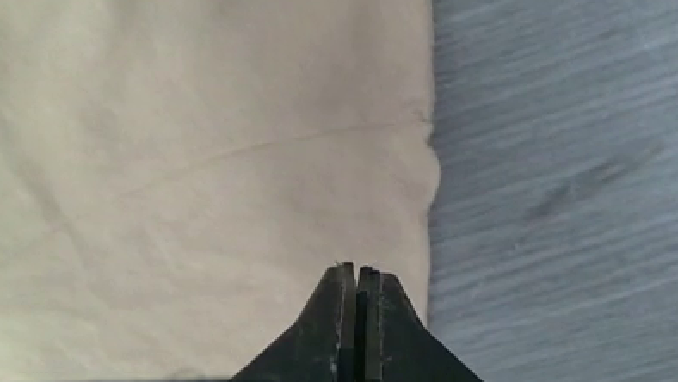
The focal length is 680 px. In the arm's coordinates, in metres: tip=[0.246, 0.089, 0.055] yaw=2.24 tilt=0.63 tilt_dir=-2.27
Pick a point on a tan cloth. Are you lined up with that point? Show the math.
Tan cloth: at (128, 78)
Going straight down, the gripper lands at: (390, 234)
Offset right in the image ~ -0.072 m
Offset up in the image ~ 0.043 m
Image right, in the arm's axes = (cos(yaw), sin(yaw)) = (cos(2.24), sin(2.24)) = (-0.620, 0.784)
Image up, in the arm's axes = (-sin(yaw), cos(yaw)) = (-0.784, -0.620)
Move = offset right * image right + offset up * image up = -0.072 * (-0.620, 0.784) + 0.043 * (-0.784, -0.620) = (0.011, -0.083) m
Target = tip + move = (0.246, 0.089) + (0.011, -0.083) = (0.257, 0.006) m
Length of the move = sqrt(0.011**2 + (-0.083)**2) = 0.084 m
Lined up (within 0.02 m)? 0.084 >= 0.02, so no
